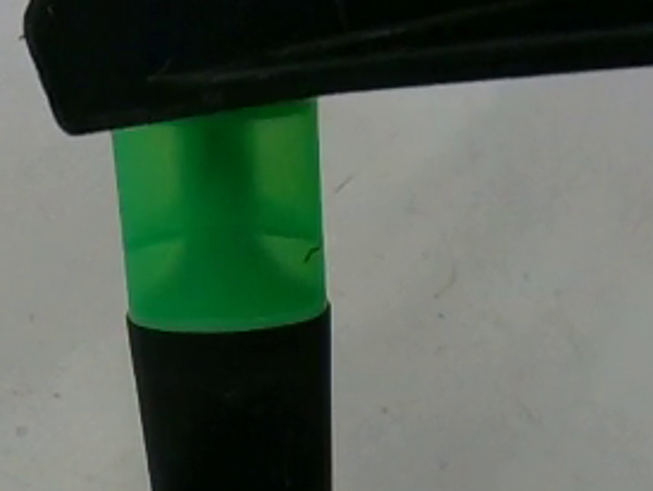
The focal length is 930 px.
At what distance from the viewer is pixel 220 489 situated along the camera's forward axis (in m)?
0.126

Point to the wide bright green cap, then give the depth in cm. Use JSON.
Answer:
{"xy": [222, 220], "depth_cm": 11.5}

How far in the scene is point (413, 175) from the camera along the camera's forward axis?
393 millimetres

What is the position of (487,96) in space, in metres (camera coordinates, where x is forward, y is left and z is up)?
(0.416, -0.069, 0.063)

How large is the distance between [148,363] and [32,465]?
21.8 cm

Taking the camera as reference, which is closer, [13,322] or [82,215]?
[13,322]

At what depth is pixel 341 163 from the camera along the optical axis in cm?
38.8

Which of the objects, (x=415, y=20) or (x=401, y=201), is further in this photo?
(x=401, y=201)

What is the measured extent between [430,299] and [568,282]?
62 mm

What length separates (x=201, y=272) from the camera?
0.117 metres

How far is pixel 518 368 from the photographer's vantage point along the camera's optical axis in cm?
36.9

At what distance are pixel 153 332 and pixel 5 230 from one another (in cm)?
24.6

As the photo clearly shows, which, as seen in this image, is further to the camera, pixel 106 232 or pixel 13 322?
pixel 106 232

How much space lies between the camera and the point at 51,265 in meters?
0.345

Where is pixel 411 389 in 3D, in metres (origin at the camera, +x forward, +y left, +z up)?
(0.356, -0.032, -0.056)

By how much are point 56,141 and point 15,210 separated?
3.3 centimetres

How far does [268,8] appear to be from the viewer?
8.6 centimetres

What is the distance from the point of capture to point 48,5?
0.090 meters
